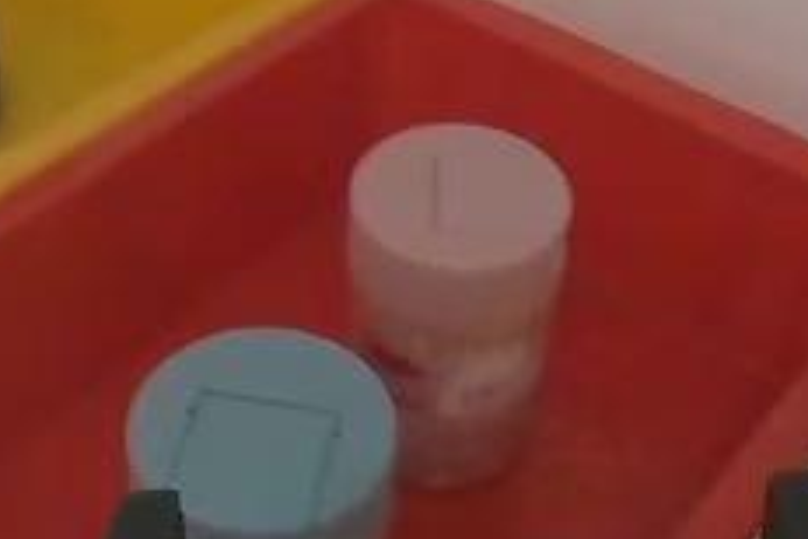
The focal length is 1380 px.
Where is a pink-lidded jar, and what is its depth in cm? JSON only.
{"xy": [459, 211], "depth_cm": 29.9}
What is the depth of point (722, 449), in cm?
35.4
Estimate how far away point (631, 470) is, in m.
0.347
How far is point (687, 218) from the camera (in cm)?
36.4
